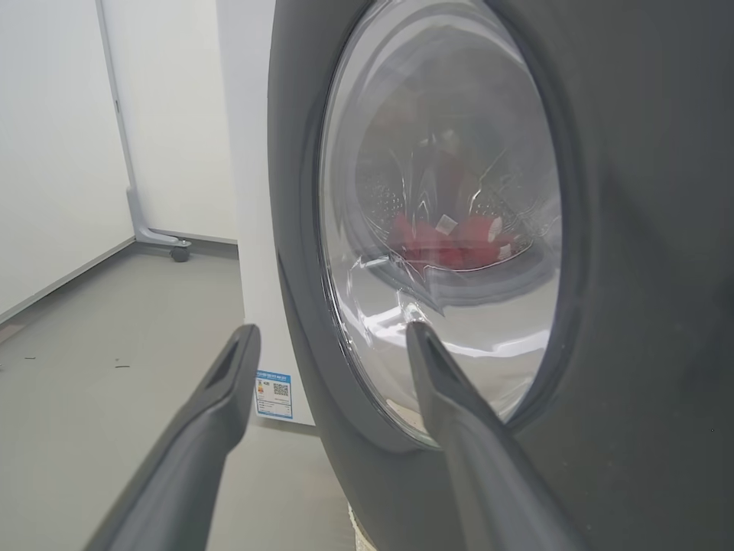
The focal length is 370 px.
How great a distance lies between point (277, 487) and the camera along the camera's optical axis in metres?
0.543

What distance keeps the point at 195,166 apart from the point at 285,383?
82.5cm

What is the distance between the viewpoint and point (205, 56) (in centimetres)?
96.1

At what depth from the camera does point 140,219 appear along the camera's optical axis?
118.3 cm

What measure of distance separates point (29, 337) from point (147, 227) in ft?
1.714

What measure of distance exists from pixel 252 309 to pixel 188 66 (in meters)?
0.827

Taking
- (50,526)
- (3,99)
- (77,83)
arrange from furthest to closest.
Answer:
(77,83)
(3,99)
(50,526)

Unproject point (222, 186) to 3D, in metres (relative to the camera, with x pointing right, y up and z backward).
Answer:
(-0.448, 0.273, -1.117)

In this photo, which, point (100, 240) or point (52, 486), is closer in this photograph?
point (52, 486)

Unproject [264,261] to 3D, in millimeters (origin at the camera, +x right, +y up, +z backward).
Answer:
(-138, 18, -488)

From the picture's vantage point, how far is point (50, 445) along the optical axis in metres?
0.546

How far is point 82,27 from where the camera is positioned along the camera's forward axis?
0.886 meters

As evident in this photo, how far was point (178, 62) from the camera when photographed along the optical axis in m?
0.974

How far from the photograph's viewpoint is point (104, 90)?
38.96 inches

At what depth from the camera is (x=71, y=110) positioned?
34.82 inches

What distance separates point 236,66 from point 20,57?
29.43 inches

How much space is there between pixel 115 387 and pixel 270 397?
35.4 centimetres

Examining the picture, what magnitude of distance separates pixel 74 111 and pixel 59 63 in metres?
0.111

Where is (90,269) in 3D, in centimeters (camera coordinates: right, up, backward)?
(-90.2, 2.0, -111.1)

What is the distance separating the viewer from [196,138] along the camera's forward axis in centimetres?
106.0

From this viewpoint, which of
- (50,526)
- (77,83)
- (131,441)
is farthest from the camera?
(77,83)

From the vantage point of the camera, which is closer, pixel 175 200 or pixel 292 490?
pixel 292 490

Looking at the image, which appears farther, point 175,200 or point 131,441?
point 175,200
